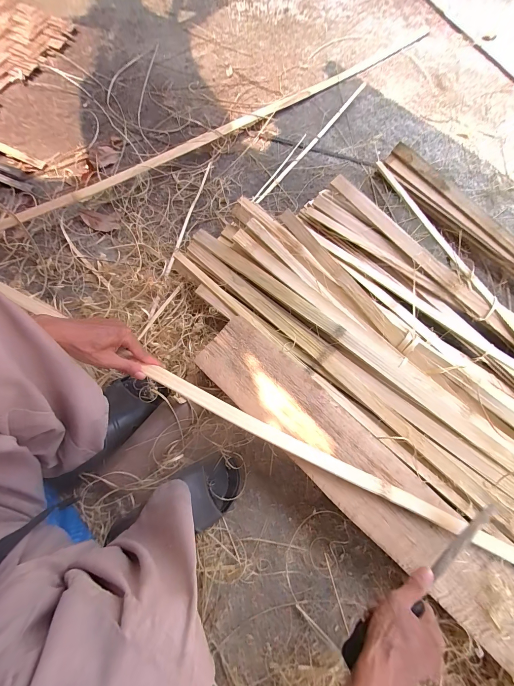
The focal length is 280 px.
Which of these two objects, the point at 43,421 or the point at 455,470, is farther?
the point at 455,470

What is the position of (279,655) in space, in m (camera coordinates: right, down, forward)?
(0.038, 0.517, 0.460)

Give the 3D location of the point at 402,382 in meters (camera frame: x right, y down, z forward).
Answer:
(0.269, 0.073, 0.513)

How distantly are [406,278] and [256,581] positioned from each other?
26.15 inches

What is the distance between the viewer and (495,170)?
772mm

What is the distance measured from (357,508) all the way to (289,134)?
0.938 m

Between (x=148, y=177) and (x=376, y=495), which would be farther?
(x=148, y=177)

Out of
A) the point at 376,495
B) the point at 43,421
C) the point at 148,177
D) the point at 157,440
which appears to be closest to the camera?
the point at 43,421

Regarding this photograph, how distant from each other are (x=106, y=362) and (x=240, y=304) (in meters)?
0.275

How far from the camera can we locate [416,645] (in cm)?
32.6

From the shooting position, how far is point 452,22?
96.4 cm

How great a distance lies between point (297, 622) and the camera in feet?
1.556

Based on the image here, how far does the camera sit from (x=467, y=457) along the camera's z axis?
0.481 m

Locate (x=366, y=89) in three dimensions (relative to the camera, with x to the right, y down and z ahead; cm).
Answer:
(33.8, -78.0, 85.6)

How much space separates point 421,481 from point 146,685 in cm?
48.8

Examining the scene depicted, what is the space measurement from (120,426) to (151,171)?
0.630 m

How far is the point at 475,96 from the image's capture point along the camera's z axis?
2.826 feet

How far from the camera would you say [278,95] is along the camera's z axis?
858 millimetres

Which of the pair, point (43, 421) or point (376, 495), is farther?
point (376, 495)

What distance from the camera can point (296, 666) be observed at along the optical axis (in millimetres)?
447

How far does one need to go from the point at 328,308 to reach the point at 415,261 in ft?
0.833

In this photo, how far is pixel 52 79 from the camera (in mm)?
850

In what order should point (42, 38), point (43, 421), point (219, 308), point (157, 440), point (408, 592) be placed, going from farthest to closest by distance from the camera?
point (42, 38)
point (219, 308)
point (157, 440)
point (408, 592)
point (43, 421)
